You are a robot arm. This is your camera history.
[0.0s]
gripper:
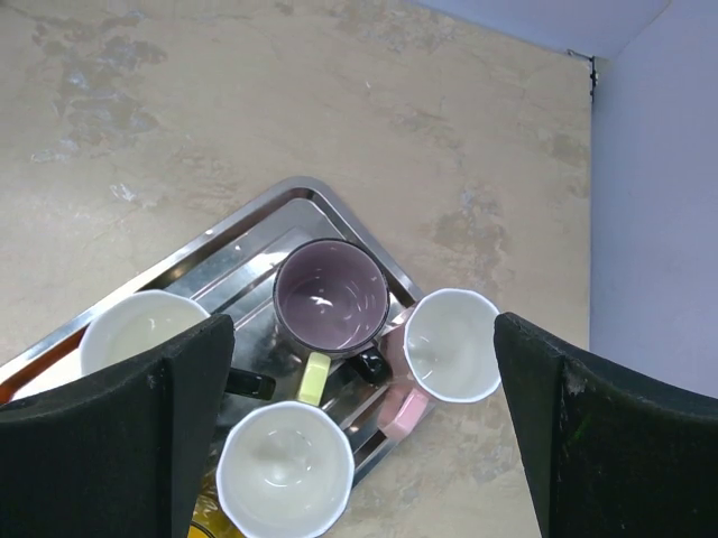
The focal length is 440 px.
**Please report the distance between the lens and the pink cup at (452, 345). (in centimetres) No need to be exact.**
Roughly 37 cm.

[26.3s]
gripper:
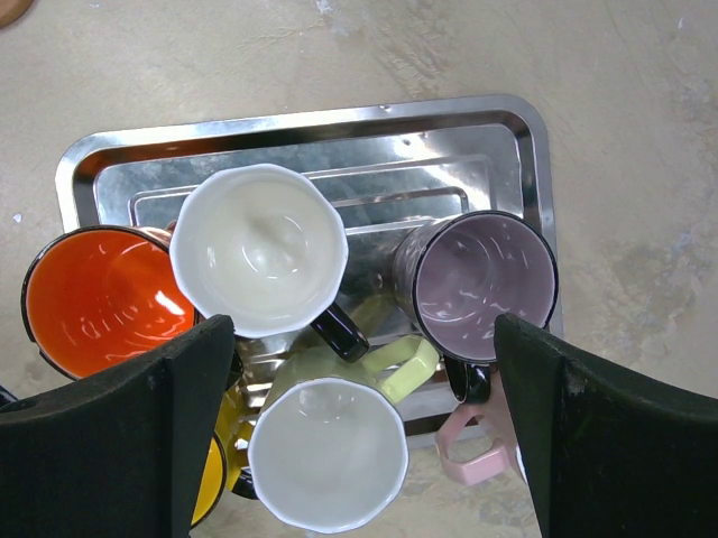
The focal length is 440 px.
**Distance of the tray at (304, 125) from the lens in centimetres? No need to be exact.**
Roughly 31 cm.

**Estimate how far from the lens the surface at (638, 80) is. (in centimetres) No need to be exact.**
Roughly 35 cm.

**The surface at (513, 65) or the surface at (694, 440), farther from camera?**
The surface at (513, 65).

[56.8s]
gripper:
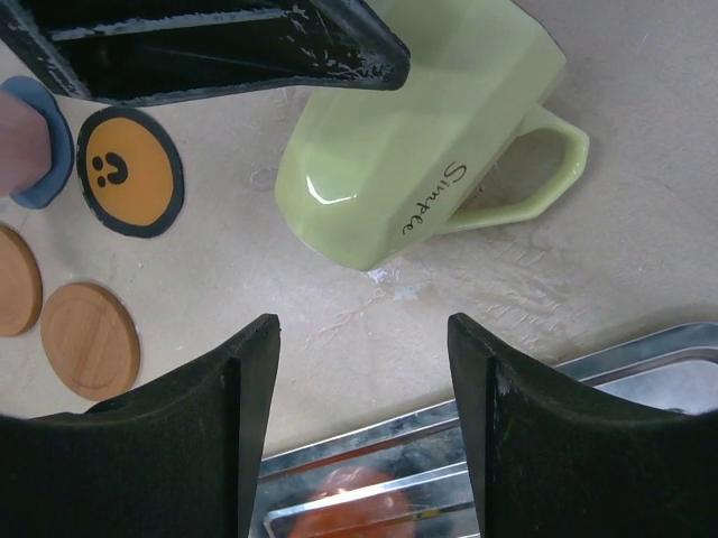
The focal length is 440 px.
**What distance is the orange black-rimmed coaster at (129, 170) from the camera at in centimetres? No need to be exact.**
Roughly 29 cm.

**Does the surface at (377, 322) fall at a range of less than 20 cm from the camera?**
No.

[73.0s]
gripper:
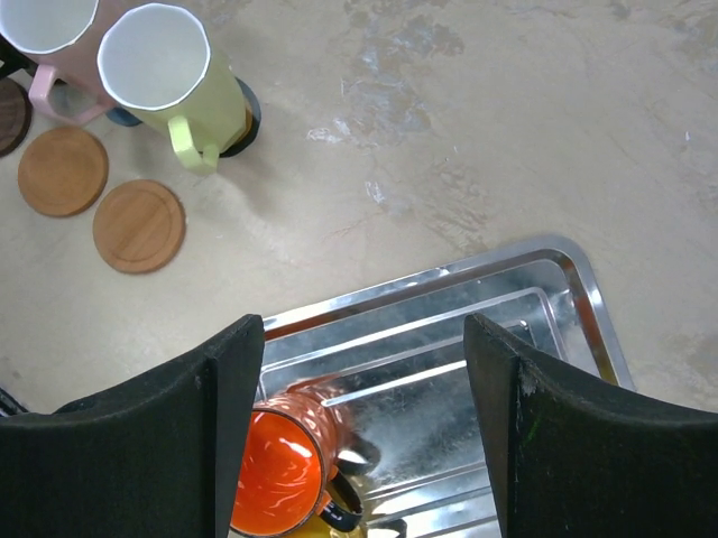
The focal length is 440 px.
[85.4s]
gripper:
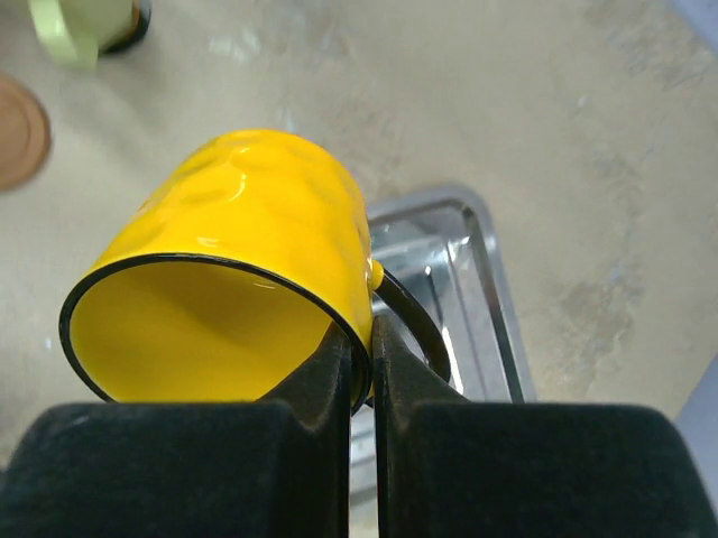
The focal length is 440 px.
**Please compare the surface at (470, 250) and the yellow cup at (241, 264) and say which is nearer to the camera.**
The yellow cup at (241, 264).

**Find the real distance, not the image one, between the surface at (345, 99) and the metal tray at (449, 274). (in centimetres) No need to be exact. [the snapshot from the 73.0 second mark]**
Roughly 19 cm.

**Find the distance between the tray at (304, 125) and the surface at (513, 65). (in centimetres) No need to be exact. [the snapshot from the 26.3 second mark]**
Roughly 17 cm.

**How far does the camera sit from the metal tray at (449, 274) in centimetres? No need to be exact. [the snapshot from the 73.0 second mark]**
Roughly 39 cm.

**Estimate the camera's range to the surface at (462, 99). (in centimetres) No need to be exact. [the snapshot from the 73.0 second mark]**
Roughly 41 cm.

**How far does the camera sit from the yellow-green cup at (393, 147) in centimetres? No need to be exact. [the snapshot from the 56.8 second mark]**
Roughly 15 cm.

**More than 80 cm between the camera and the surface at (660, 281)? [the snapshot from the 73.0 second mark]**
No.

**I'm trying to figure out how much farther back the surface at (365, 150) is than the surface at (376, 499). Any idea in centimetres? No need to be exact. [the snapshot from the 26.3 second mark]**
Roughly 9 cm.

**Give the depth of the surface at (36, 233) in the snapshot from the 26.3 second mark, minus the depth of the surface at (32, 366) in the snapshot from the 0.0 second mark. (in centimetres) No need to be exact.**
-5 cm.

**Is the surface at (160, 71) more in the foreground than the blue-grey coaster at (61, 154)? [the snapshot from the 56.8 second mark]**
Yes.

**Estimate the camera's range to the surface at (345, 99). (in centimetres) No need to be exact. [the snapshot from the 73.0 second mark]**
Roughly 42 cm.

